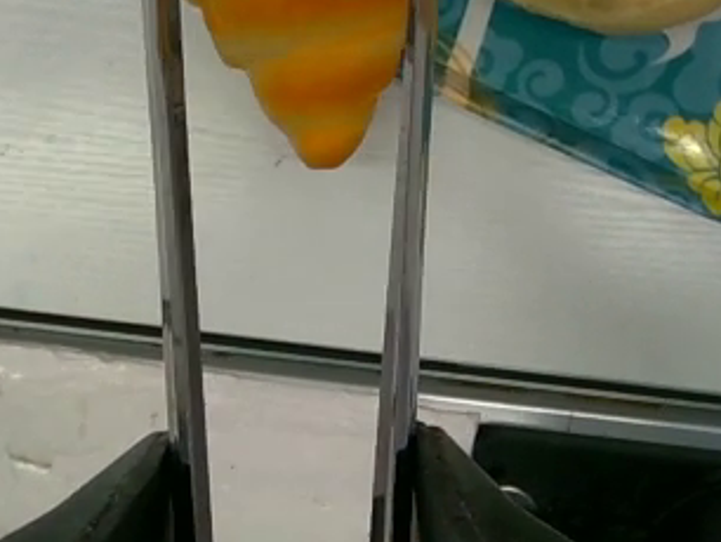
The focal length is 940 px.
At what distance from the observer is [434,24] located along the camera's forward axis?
29.7 centimetres

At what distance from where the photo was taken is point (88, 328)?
346 mm

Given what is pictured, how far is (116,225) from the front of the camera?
33.0 centimetres

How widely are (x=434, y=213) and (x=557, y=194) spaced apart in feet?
0.137

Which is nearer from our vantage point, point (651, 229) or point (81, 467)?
point (651, 229)

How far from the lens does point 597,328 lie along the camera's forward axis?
1.105 feet

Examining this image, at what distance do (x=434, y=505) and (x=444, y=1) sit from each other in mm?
220

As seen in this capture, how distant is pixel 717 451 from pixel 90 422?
240 millimetres

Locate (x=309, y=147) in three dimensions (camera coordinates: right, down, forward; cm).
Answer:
(-1.5, -3.6, 27.3)

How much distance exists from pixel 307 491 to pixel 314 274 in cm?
9.0

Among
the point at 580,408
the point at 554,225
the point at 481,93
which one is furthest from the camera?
the point at 580,408

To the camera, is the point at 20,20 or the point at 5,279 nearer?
the point at 20,20

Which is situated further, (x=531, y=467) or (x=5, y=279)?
(x=531, y=467)

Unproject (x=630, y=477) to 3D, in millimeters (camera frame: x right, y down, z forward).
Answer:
(105, 80, 360)

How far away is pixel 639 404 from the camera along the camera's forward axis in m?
0.350

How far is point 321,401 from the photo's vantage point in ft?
1.148

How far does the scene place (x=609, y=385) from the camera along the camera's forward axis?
34.6cm

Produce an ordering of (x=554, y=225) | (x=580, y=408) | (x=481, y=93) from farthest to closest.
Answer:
(x=580, y=408), (x=554, y=225), (x=481, y=93)

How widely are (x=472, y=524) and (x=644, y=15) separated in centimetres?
19.9

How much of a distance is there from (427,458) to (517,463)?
244 mm

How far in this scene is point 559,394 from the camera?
0.350 meters

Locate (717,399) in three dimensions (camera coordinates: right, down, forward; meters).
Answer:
(0.132, 0.048, 0.347)

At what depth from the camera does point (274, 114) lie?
271 mm
